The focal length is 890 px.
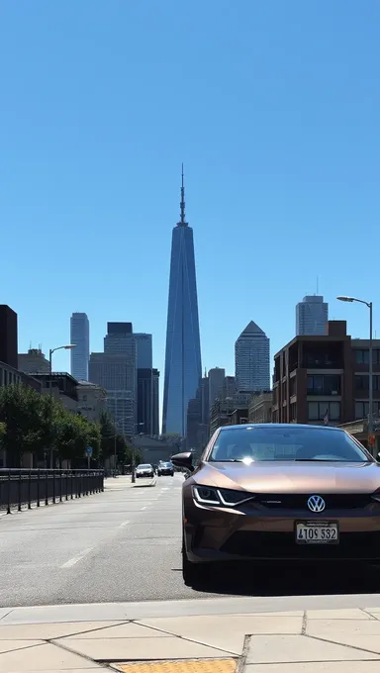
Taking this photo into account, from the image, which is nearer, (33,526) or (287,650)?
(287,650)

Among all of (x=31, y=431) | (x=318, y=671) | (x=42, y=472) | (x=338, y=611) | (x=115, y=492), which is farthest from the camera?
(x=31, y=431)

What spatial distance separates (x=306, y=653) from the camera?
5.28 m

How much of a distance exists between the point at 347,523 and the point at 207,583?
5.70 ft

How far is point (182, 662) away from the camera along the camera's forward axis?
5250 millimetres

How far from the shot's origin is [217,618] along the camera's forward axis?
21.2 ft

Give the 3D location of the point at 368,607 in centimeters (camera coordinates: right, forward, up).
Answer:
(137, 680, -208)

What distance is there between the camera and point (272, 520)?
729 centimetres

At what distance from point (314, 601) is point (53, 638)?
7.32 ft

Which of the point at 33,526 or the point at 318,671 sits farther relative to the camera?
the point at 33,526

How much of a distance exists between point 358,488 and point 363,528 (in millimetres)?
367

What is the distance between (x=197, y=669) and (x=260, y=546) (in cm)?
233

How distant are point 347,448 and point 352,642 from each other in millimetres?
3689

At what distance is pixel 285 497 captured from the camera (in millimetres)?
7406

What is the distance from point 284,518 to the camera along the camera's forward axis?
729 centimetres

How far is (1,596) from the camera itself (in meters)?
8.30

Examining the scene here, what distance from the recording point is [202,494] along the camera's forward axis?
7.72 m

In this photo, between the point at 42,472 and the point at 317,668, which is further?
the point at 42,472

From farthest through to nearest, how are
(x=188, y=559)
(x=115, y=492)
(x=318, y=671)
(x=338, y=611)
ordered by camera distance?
(x=115, y=492) > (x=188, y=559) > (x=338, y=611) > (x=318, y=671)

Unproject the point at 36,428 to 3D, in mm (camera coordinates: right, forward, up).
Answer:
(-11547, 66438, -6869)

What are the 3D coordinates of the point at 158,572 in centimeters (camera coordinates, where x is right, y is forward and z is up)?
(-33, 951, -253)

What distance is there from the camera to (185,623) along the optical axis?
250 inches

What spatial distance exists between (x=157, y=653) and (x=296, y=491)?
233cm
